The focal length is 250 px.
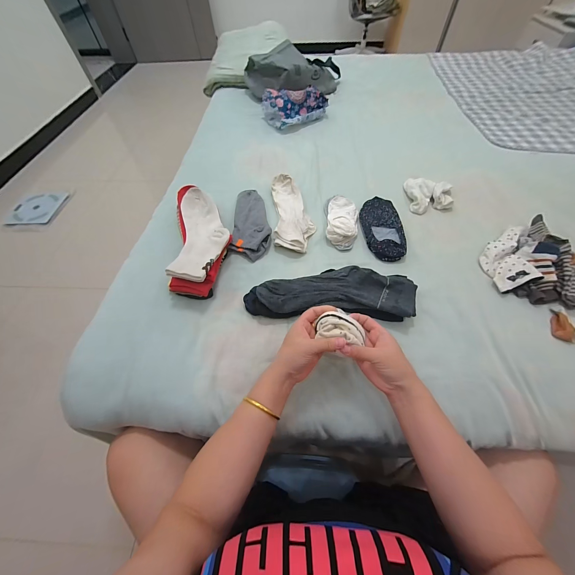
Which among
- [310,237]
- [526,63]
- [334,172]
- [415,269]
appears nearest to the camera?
[415,269]

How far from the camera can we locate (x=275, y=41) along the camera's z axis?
1.12 metres

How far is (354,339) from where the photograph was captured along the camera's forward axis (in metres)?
0.35

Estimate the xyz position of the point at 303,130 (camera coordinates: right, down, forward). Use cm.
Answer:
(5.6, -55.5, 87.8)

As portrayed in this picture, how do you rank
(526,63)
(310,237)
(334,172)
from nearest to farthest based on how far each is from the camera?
(310,237) → (334,172) → (526,63)

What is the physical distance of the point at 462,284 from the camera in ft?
1.67

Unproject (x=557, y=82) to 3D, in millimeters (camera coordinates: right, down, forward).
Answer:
(1130, -858, 1040)

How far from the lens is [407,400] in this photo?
1.073 ft

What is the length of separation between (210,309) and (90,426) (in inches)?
9.85

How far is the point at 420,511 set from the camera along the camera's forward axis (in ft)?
1.27

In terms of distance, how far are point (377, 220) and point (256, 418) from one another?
511mm

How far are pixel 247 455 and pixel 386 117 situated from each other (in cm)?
110.7

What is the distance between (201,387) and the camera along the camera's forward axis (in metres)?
0.39

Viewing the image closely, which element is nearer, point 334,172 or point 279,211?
point 279,211

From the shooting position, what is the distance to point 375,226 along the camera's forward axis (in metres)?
0.59

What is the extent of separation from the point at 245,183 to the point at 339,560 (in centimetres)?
73.5

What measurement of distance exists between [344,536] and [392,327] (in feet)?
1.03

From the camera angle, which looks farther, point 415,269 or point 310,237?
point 310,237

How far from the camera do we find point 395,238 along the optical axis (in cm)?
56.1

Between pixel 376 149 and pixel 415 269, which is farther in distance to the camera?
pixel 376 149

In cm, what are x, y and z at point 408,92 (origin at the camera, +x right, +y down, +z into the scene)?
(50.2, -81.3, 103.6)

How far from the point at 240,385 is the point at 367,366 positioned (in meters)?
0.20

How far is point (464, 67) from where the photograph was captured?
116.3 cm
